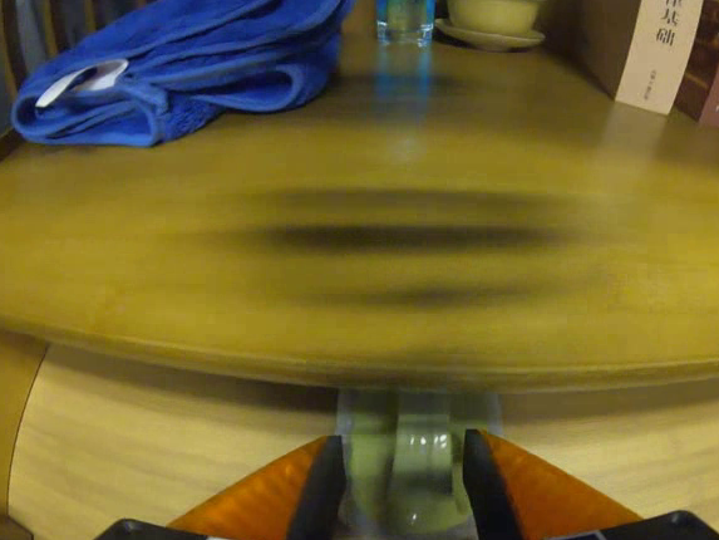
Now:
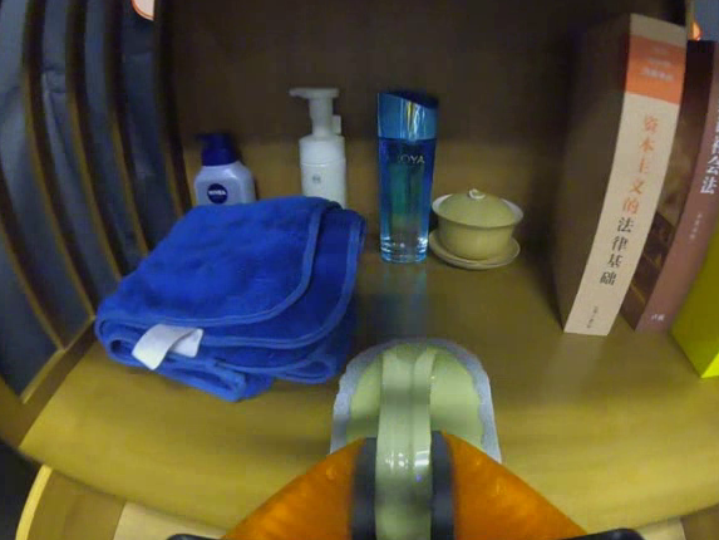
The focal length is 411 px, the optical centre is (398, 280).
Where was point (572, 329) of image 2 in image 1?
[625, 99]
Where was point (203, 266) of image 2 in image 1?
[150, 10]
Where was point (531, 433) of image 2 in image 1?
[609, 180]
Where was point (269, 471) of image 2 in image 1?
[168, 217]
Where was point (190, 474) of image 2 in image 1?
[55, 240]
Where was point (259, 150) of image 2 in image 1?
out of view
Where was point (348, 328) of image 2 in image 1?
[326, 55]
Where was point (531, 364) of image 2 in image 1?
[583, 122]
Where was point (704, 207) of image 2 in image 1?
out of view
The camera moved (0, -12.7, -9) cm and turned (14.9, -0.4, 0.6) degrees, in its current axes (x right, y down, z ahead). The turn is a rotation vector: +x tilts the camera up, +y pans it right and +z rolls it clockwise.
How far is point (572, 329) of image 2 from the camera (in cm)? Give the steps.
Match in image 1: (625, 99)
Lens distortion: too large to triangulate
Estimated depth ≈ 34.4 cm
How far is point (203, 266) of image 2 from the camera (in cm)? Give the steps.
Match in image 1: (150, 10)
Lens distortion: too large to triangulate
Estimated depth ≈ 29.3 cm
